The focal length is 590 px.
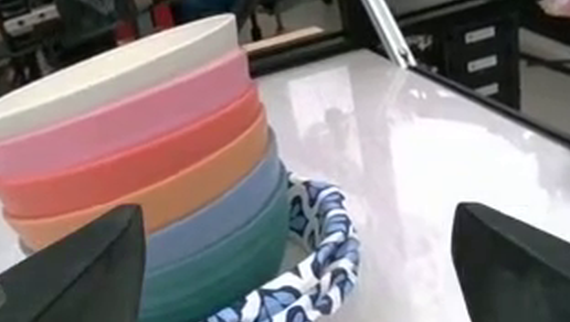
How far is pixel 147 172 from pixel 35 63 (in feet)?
1.210

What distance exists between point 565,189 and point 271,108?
34.0 cm

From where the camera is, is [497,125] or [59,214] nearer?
[59,214]

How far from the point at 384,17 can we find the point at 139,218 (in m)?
0.694

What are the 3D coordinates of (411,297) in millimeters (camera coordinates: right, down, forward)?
(74, 80, 362)

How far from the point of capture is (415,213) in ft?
1.446

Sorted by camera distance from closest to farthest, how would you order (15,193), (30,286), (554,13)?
(30,286) < (15,193) < (554,13)

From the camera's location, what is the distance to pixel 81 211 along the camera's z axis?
266 mm

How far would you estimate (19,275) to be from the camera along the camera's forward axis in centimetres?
7.5

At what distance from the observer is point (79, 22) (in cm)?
54.6

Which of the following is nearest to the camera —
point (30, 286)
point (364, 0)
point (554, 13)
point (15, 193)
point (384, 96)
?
point (30, 286)

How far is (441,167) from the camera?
1.630 feet

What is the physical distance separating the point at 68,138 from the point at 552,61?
346.7cm

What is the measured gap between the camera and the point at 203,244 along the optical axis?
0.288 meters

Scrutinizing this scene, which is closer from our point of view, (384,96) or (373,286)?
(373,286)

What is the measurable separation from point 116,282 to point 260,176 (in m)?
0.223

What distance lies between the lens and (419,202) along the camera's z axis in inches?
17.96

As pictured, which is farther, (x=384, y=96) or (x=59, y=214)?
(x=384, y=96)

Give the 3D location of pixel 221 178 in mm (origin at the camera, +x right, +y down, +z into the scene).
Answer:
(-31, 8, 287)

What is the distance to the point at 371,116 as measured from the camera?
2.028 feet

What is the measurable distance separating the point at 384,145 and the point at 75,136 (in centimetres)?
35.0

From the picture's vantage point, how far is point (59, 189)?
261 millimetres

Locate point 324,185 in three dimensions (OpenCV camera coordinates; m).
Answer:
(0.024, 0.015, 0.382)
